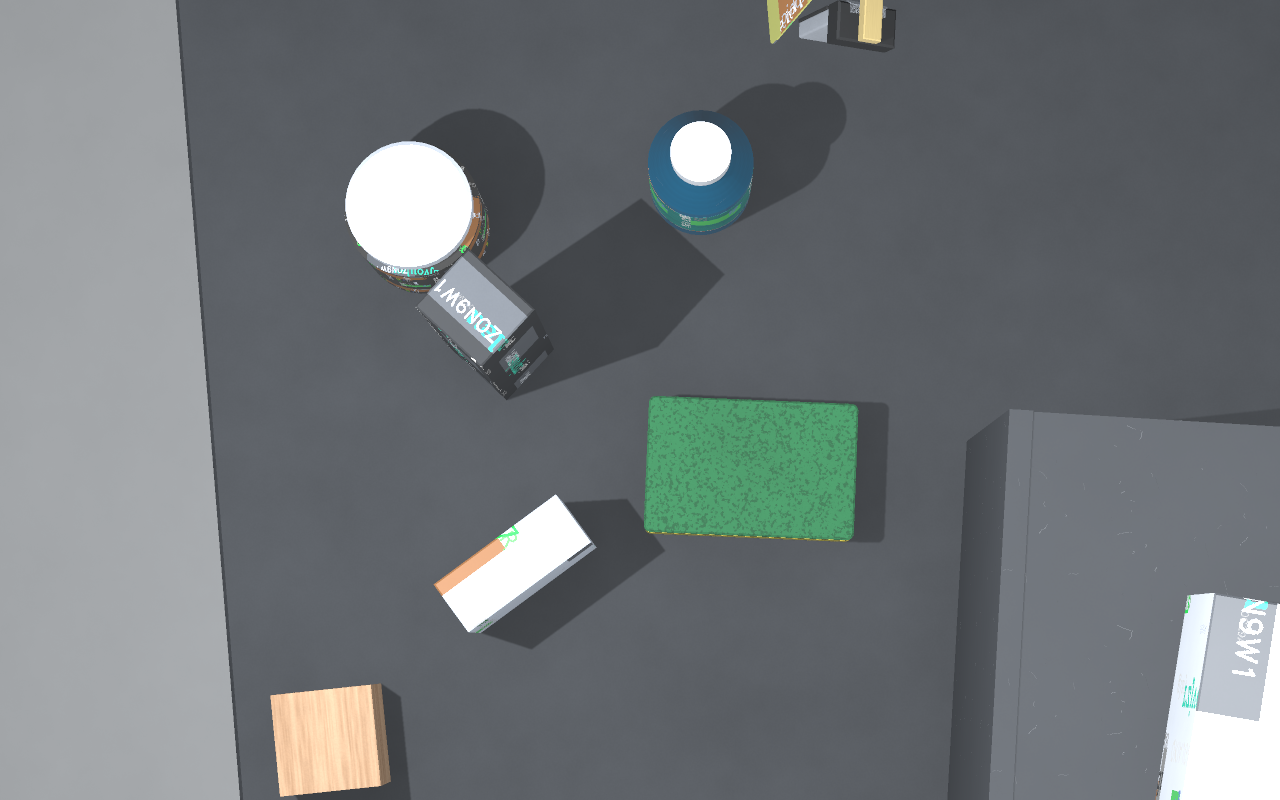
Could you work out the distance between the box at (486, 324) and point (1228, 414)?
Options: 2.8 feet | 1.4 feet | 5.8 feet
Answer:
1.4 feet
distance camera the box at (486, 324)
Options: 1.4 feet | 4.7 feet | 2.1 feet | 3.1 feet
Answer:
4.7 feet
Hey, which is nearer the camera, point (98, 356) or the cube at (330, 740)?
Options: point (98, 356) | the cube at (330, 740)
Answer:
the cube at (330, 740)
